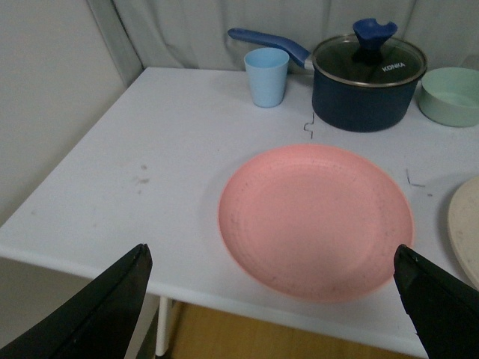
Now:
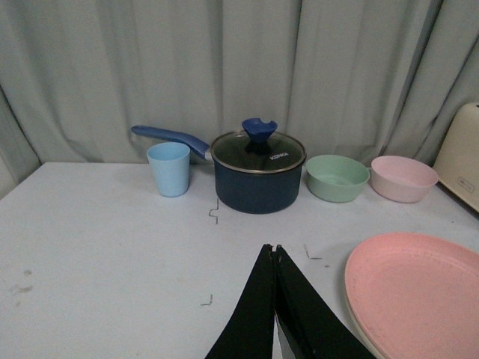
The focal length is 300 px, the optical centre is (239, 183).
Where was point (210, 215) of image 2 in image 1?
[305, 129]
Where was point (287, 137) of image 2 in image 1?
[403, 44]
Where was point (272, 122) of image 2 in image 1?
[390, 24]
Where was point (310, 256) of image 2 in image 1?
[411, 182]
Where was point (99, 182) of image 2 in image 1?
[196, 88]
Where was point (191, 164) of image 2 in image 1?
[288, 73]
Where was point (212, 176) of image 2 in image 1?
[310, 87]
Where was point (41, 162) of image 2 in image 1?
[144, 67]
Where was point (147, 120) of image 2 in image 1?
[245, 21]
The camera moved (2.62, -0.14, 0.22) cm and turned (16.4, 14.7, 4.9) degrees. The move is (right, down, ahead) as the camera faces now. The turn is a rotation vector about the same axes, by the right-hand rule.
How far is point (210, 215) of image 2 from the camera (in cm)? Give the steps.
Same point in image 1: (305, 129)
Lens distortion: small
Without the rotation = (305, 129) rotated by (-16.4, -14.7, -4.9) degrees = (225, 214)
Parallax in x = 225 - 210 = 15 px
Pixels from centre = 225 - 239 = -14 px
Depth = (focal length · move right - pixels from centre · move ahead) / parallax = (300 · 2.62 - (-14) · 0.22) / 15 = (786 - (-3.08)) / 15 = 789.08 / 15 = 52.6 cm
